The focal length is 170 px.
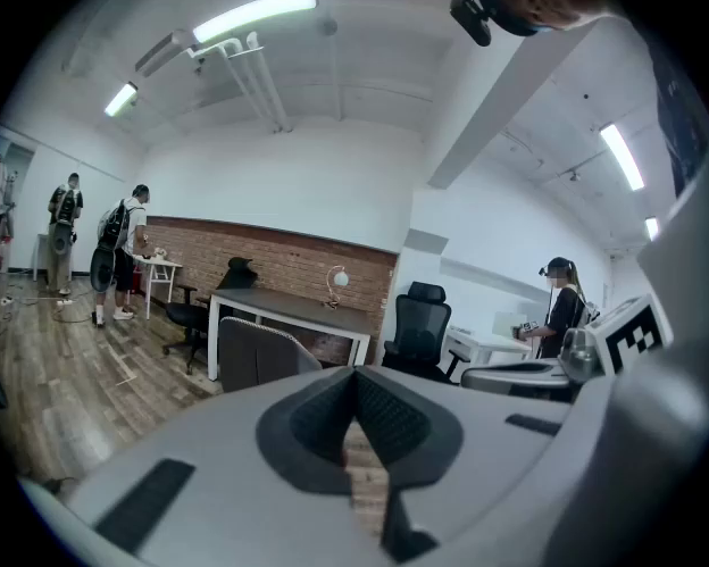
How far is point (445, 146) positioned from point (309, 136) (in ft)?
5.209

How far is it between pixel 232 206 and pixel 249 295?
1286 millimetres

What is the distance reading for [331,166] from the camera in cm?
168.0

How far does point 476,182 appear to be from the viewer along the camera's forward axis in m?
1.613

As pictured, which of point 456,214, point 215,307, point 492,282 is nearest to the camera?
point 215,307

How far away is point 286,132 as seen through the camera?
1689 millimetres

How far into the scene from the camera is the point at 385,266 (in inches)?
70.74

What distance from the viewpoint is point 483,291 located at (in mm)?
1779

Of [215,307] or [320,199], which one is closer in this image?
[215,307]

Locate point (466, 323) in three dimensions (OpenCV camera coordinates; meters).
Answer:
(1.304, 0.463, 1.771)

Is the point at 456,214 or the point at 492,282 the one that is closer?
the point at 456,214

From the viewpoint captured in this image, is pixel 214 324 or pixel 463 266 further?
pixel 463 266

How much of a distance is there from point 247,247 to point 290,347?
5.877 feet

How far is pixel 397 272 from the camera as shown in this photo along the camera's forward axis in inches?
65.05

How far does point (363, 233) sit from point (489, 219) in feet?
4.871

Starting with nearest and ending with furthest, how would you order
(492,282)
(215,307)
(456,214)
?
(215,307) → (456,214) → (492,282)

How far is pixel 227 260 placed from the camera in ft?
5.893

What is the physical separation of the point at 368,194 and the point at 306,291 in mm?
1220

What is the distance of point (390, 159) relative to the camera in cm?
168.3

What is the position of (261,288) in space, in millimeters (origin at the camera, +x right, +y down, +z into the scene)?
(-1023, 50, 1752)

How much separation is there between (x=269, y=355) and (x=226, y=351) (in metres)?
0.185

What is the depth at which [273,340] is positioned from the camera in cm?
49.3

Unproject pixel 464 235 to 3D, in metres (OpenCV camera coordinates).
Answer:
(1.166, -0.508, 1.613)
